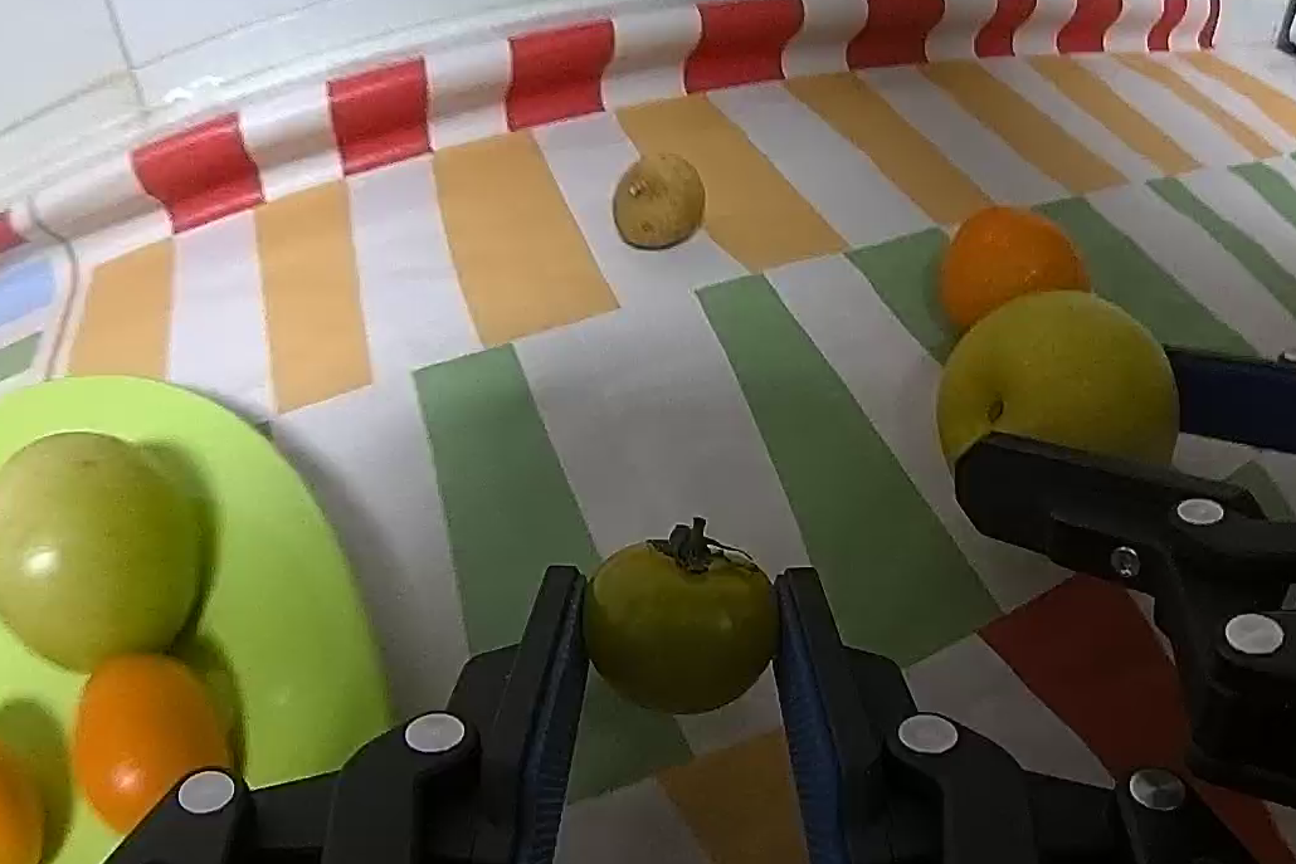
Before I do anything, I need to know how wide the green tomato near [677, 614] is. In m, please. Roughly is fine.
0.03
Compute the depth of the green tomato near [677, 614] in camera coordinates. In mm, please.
105
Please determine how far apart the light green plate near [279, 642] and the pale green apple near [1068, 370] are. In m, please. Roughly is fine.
0.15
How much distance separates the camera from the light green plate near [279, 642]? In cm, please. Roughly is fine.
12
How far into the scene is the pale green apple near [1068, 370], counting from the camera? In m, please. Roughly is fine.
0.13
